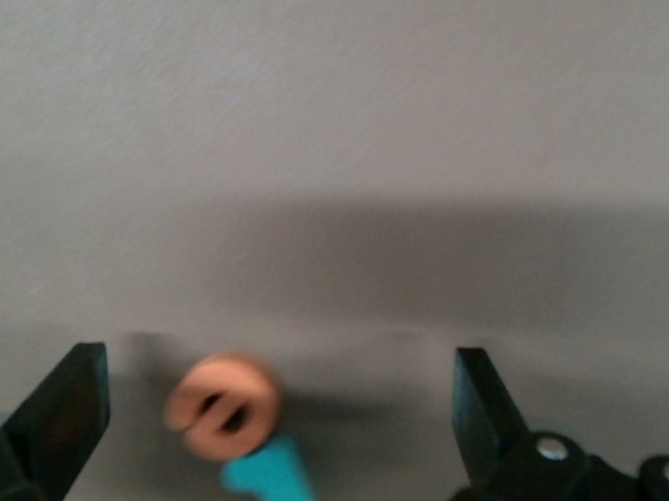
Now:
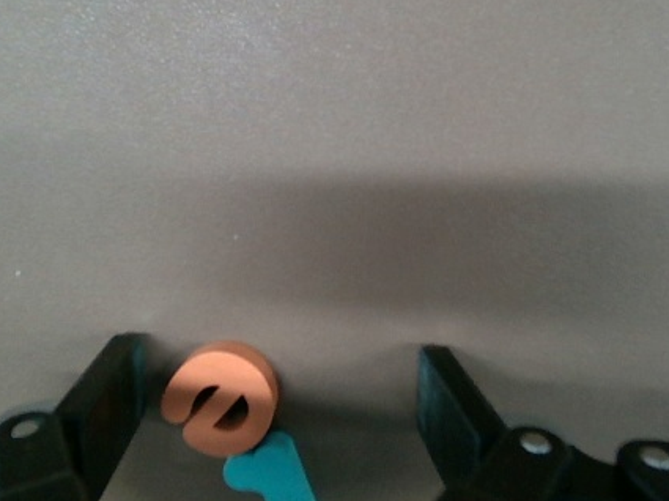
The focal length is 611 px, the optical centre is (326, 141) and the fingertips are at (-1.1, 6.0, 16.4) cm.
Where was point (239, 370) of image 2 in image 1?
[242, 379]
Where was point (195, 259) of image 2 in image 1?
[201, 276]
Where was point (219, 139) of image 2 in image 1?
[223, 166]
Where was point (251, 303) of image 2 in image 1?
[253, 317]
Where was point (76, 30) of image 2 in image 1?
[94, 68]
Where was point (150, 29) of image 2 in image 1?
[163, 67]
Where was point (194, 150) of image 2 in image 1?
[201, 176]
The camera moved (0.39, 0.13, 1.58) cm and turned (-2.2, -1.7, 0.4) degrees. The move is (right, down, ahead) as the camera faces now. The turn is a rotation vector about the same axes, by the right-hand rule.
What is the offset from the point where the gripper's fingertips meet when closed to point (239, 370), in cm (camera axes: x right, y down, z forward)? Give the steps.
Same point in image 1: (242, 379)
Lens distortion: small
Corrected for the turn = (242, 379) rotated by (2.2, 1.7, -0.4) degrees = (263, 352)
Parallax in x = 263 - 239 = 24 px
Pixels from centre = 263 - 326 = -63 px
Depth = (focal length × move right - pixels from centre × move ahead) / parallax = (611 × 0.39 - (-63) × 1.58) / 24 = (238.29 - (-99.54)) / 24 = 337.83 / 24 = 14.1 cm
Right of the camera = (x - centre x) × depth / focal length = (239 - 326) × 14.1 / 611 = -2.0 cm
Down from the camera = (y - centre y) × depth / focal length = (370 - 141) × 14.1 / 611 = 5.3 cm
Offset = (right, down, depth) - fingertips = (-2.0, 5.3, 14.1) - (-1.1, 6.0, 16.4) = (-0.9, -0.7, -2.3) cm
Between the fingers? yes
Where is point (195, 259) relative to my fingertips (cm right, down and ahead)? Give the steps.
Same point in image 1: (201, 276)
Lens distortion: small
Corrected for the turn = (201, 276) rotated by (2.2, 1.7, -0.4) degrees = (222, 252)
Parallax in x = 222 - 195 = 27 px
Pixels from centre = 222 - 326 = -104 px
Depth = (focal length × move right - pixels from centre × move ahead) / parallax = (611 × 0.39 - (-104) × 1.58) / 27 = (238.29 - (-164.32)) / 27 = 402.61 / 27 = 14.9 cm
Right of the camera = (x - centre x) × depth / focal length = (195 - 326) × 14.9 / 611 = -3.2 cm
Down from the camera = (y - centre y) × depth / focal length = (259 - 141) × 14.9 / 611 = 2.9 cm
Offset = (right, down, depth) - fingertips = (-3.2, 2.9, 14.9) - (-1.1, 6.0, 16.4) = (-2.1, -3.1, -1.5) cm
Between the fingers? no
